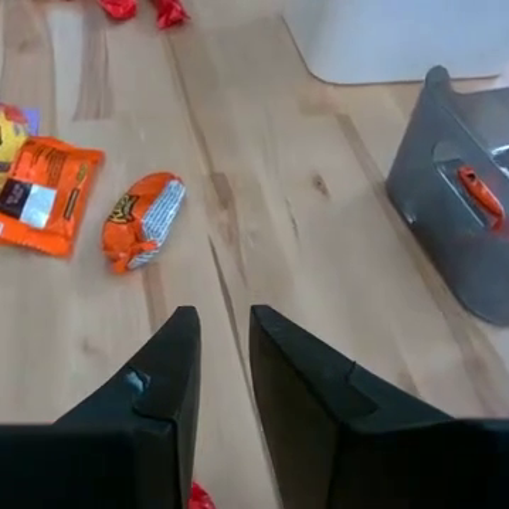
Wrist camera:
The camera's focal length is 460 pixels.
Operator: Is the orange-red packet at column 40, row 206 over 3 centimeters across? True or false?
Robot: true
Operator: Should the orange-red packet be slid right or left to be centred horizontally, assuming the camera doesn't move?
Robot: right
